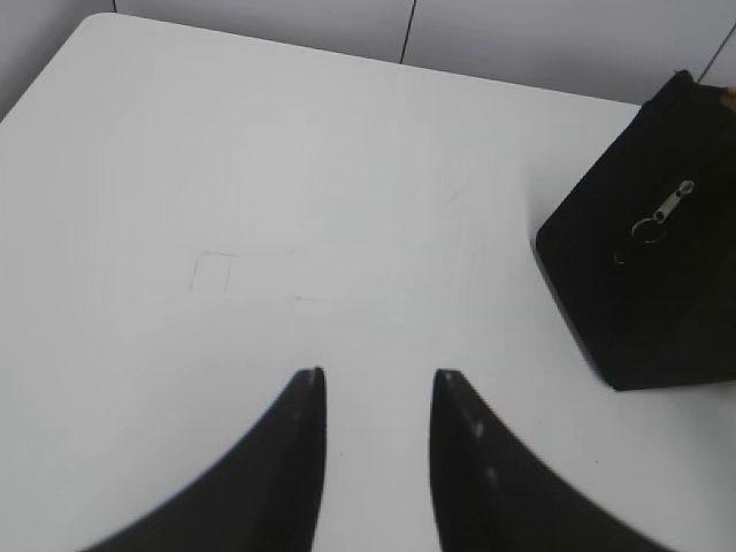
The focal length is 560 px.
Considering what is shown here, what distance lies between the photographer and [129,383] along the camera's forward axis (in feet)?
1.16

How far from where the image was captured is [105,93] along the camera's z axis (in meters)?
0.54

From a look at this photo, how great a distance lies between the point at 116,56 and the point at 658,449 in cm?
60.0

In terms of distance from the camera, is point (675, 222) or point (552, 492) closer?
point (552, 492)

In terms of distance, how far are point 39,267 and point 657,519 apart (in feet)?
1.43

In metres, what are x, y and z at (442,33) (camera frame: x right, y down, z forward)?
(0.088, -0.283, 0.710)

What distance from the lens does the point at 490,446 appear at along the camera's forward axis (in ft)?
0.28

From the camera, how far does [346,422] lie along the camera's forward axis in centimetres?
36.3

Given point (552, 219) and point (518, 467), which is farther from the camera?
point (552, 219)

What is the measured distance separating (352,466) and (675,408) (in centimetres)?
23.9

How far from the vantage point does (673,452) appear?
38.6cm

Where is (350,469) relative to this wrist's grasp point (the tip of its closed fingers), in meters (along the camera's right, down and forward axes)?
(-0.015, 0.096, 0.226)

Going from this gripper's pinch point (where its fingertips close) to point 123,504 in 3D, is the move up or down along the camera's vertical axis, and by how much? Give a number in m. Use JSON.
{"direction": "down", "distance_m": 0.102}

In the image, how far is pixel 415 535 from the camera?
32.9 centimetres

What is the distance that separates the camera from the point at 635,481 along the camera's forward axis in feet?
1.21

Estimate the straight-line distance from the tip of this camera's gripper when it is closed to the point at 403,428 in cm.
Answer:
25.9

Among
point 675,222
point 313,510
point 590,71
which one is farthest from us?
point 590,71

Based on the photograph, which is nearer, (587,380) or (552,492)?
(552,492)

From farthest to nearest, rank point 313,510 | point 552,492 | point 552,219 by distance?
point 552,219 → point 313,510 → point 552,492

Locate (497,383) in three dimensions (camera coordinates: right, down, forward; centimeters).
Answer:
(9.0, 8.8, 40.3)

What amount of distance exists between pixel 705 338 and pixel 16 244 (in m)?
0.48

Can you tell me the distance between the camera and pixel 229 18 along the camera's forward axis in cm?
68.5

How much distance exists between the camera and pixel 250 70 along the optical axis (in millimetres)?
607

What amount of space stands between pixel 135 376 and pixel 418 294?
0.683 ft

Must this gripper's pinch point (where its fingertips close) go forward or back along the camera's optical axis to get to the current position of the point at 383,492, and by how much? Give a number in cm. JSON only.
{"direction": "forward", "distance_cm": 22.1}

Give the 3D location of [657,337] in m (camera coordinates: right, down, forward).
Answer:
(0.188, 0.051, 0.375)

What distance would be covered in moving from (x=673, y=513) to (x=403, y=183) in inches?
12.98
